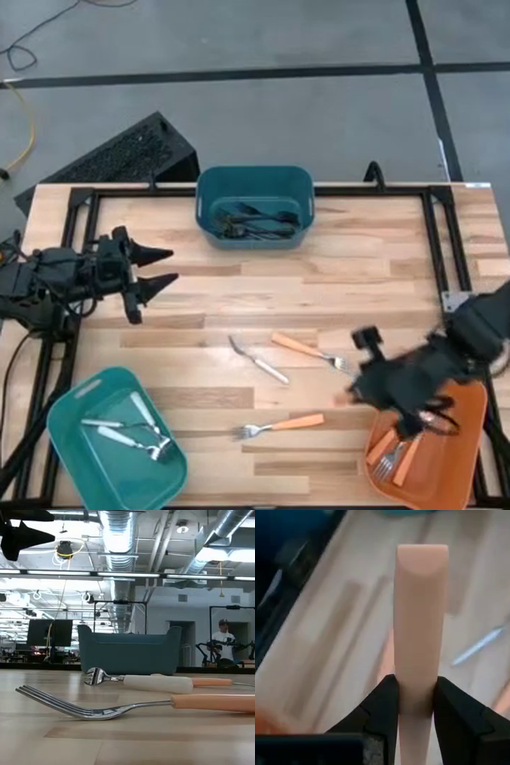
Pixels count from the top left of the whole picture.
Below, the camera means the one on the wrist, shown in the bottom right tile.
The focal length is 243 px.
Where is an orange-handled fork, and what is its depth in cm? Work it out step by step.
Position in the image: (420, 622)
Edge pixels: (393, 659), (439, 662)
Size in pixels = √((439 - 393)² + (662 - 659)²) = 46 px
True size ≈ 1.8 cm
Distance = focal length × true size / size in pixels = 243 × 1.8 / 46 = 9.5 cm
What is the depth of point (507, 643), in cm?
35.2
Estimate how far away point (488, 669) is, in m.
0.34
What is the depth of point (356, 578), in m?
0.37
